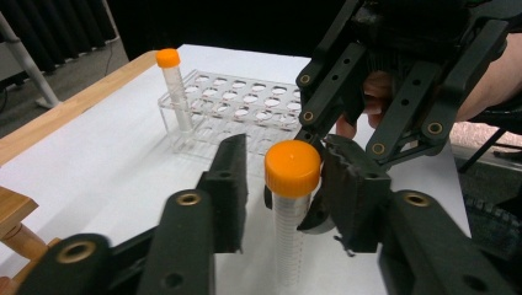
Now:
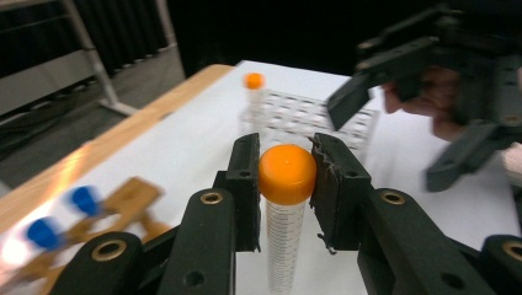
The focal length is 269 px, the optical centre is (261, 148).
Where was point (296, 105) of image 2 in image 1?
[225, 85]
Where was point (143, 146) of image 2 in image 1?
[54, 146]
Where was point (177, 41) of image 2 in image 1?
[118, 30]
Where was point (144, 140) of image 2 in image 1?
[56, 139]
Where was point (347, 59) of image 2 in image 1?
[299, 42]
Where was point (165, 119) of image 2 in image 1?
[85, 113]
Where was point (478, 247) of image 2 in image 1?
hidden
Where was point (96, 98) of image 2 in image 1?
[32, 98]
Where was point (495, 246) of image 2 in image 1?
on the gripper
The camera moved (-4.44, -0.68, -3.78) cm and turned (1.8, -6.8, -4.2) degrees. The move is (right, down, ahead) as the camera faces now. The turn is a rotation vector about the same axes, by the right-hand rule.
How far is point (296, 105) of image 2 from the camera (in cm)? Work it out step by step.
In image 1: (225, 85)
Lens distortion: small
Without the rotation = (225, 85) rotated by (-1.8, 6.8, 4.2) degrees = (262, 93)
Shift in x = 262 − 296 = -34 px
Pixels from centre = 262 − 261 = 1 px
Depth = (focal length × move right − pixels from centre × move ahead) / shift = (269 × (-4.44) − 1 × (-3.78)) / (-34) = (-1194.36 − (-3.78)) / (-34) = -1190.58 / (-34) = 35.0 cm
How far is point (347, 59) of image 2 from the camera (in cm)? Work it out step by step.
In image 1: (299, 42)
Lens distortion: small
Without the rotation = (299, 42) rotated by (-1.8, 6.8, 4.2) degrees = (339, 53)
Shift in x = 339 − 347 = -8 px, too small to triangulate
Depth by eye ≈ 100.6 cm
